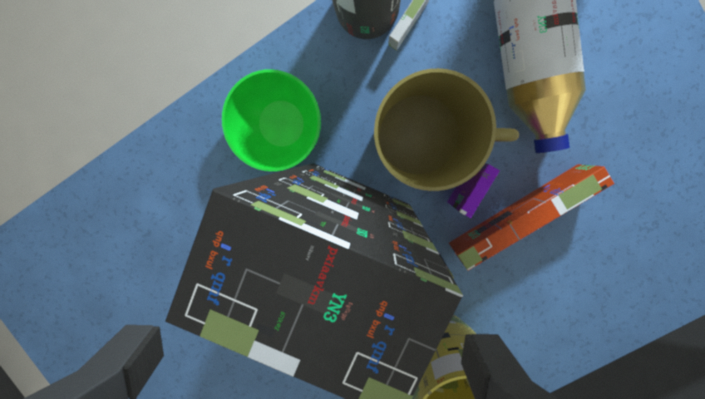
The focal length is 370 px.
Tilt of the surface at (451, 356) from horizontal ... 89 deg
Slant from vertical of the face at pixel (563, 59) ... 83 deg
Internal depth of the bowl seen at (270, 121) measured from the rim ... 4.1 centimeters
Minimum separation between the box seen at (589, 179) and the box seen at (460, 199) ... 2.9 centimeters
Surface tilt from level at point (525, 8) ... 36 deg
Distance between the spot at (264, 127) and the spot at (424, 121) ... 17.2 centimeters
